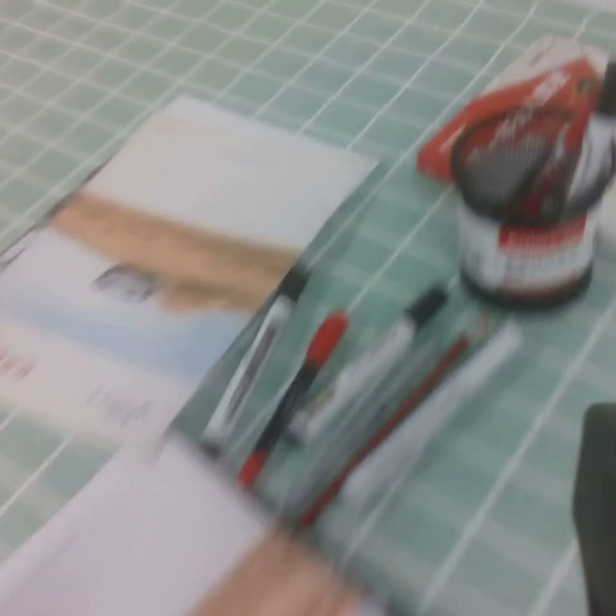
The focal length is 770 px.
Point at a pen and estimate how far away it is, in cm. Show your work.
Position in the image: (331, 330)
Edges: (240, 483), (342, 312)
Span in pixels = √((342 - 240)² + (483 - 312)²) = 199 px
Real span ≈ 12.8 cm
Distance from the camera = focal length · real span / span in pixels = 770 · 12.8 / 199 = 49.5 cm
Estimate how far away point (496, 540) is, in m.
0.406
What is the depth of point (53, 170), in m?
0.672
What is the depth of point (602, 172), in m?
0.437
